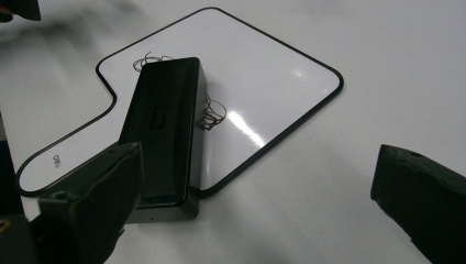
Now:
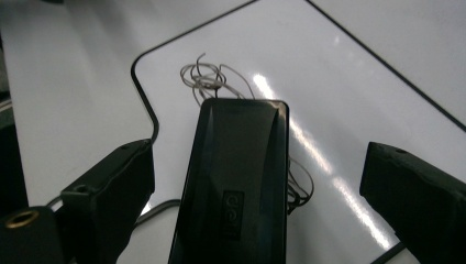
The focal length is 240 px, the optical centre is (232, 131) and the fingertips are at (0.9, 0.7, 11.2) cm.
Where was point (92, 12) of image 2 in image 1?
[66, 39]
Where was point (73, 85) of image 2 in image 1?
[49, 86]
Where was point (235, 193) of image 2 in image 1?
[163, 107]
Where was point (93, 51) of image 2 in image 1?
[66, 63]
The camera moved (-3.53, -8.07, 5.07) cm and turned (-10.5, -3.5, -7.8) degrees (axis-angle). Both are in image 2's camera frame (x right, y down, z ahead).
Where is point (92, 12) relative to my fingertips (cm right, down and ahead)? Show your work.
Same point in image 1: (66, 39)
Lens distortion: small
Without the rotation = (66, 39) rotated by (10.5, 3.5, 7.8) degrees = (89, -34)
Disparity in y = -34 - 12 = -46 px
Pixels from centre = -34 - 131 = -165 px
Depth = (focal length * move down - pixels from centre * move ahead) / disparity = (240 * (-8.07) - (-165) * 5.07) / (-46) = (-1936.8 - (-836.55)) / (-46) = -1100.25 / (-46) = 23.9 cm
Right of the camera: about -14.1 cm
Down from the camera: about -12.0 cm
Offset = (right, down, depth) - fingertips = (-14.1, -12.0, 23.9) - (0.9, 0.7, 11.2) = (-15.0, -12.7, 12.7) cm
Between the fingers? no
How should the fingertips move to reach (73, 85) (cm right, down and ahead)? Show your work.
Same point in image 1: (49, 86)
Lens distortion: small
Without the rotation = (49, 86) rotated by (10.5, 3.5, 7.8) degrees = (72, 17)
Disparity in y = 17 - 85 = -68 px
Pixels from centre = 17 - 131 = -114 px
Depth = (focal length * move down - pixels from centre * move ahead) / disparity = (240 * (-8.07) - (-114) * 5.07) / (-68) = (-1936.8 - (-577.98)) / (-68) = -1358.82 / (-68) = 20.0 cm
Right of the camera: about -13.4 cm
Down from the camera: about -3.9 cm
Offset = (right, down, depth) - fingertips = (-13.4, -3.9, 20.0) - (0.9, 0.7, 11.2) = (-14.3, -4.6, 8.8) cm
Between the fingers? no
